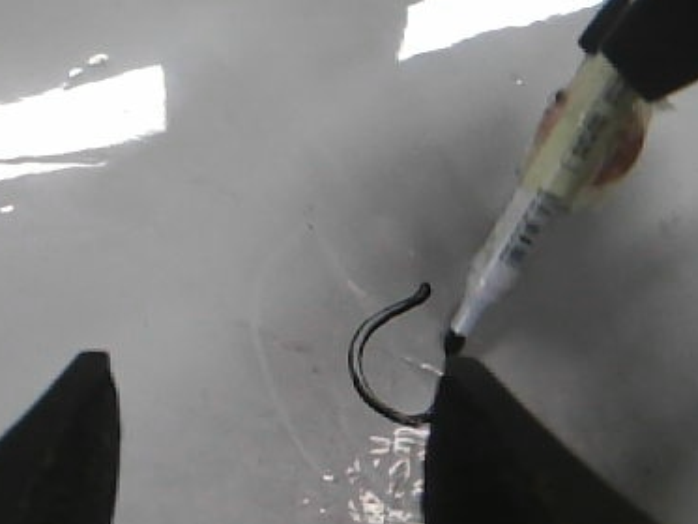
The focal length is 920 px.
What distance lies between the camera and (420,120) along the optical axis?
32.3 cm

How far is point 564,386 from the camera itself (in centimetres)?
30.4

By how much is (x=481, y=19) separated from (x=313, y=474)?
20.5cm

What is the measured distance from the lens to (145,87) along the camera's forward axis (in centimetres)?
26.6

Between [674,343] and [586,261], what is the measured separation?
41mm

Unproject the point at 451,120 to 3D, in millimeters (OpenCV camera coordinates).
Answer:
(37, -51, 332)

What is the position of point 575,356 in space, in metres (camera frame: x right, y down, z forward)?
(0.073, 0.030, 0.312)

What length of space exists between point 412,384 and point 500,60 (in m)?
0.150

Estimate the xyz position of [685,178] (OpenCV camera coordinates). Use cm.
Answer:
(13.7, -3.5, 39.0)

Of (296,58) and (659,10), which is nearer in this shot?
(659,10)

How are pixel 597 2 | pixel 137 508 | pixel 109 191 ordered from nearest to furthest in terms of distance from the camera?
pixel 137 508, pixel 109 191, pixel 597 2

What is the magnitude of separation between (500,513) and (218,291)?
0.168 metres

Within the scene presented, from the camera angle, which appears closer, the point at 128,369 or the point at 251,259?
the point at 128,369

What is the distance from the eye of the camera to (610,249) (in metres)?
0.346

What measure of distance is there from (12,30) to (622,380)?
0.222m

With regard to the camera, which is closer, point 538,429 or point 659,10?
point 538,429

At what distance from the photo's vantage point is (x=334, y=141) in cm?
29.7

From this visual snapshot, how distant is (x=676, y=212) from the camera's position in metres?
0.377

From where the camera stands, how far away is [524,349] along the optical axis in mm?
302

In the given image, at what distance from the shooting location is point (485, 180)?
12.87 inches

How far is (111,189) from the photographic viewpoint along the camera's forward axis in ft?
0.808

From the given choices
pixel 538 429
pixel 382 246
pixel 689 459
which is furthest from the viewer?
pixel 689 459
